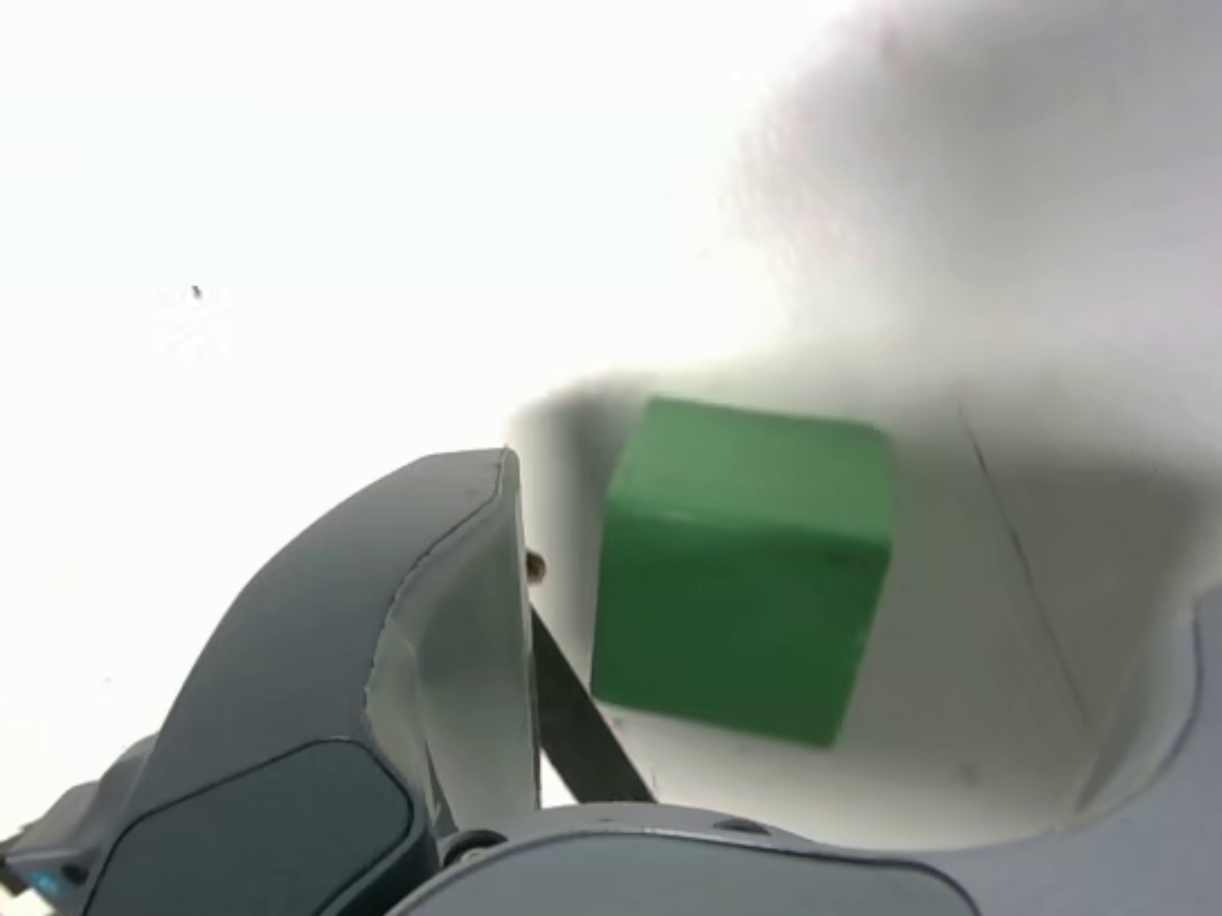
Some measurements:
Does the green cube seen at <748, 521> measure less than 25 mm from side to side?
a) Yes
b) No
b)
